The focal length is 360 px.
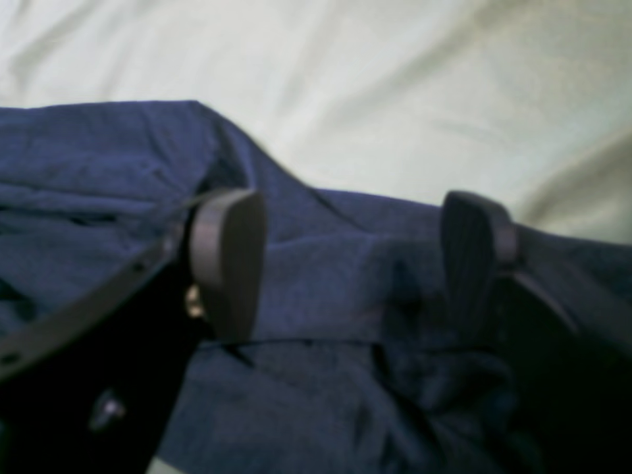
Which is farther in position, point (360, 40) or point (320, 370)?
point (360, 40)

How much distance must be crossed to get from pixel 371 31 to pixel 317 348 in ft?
0.609

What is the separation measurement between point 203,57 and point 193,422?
0.238 metres

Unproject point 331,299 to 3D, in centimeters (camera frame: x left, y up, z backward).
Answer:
(-0.8, -2.9, -16.6)

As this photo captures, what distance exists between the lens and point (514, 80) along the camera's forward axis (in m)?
0.176

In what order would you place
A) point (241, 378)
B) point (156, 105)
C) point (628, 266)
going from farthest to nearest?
1. point (156, 105)
2. point (241, 378)
3. point (628, 266)

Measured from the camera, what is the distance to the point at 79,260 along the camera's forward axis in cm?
23.1

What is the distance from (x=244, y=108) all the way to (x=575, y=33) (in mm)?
193

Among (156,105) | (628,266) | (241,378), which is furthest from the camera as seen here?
(156,105)

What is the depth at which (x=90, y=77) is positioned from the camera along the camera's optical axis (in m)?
0.315

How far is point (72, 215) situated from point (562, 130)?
0.925 feet

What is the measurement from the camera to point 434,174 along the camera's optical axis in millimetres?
185

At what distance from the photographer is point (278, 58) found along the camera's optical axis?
242 millimetres

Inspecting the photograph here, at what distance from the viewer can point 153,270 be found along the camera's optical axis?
0.246ft

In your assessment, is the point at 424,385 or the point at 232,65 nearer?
the point at 424,385

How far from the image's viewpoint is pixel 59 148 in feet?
0.851

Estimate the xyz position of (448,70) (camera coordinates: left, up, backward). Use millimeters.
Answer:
(-73, 92, -192)

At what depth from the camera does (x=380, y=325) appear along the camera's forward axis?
6.11 inches

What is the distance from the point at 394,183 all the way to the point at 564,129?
0.279 feet

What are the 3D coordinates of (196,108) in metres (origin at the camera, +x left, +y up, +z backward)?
(0.077, 0.083, -0.242)

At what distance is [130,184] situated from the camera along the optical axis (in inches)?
8.97

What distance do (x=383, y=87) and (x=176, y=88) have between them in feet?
0.514

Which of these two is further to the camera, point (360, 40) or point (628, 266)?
point (360, 40)
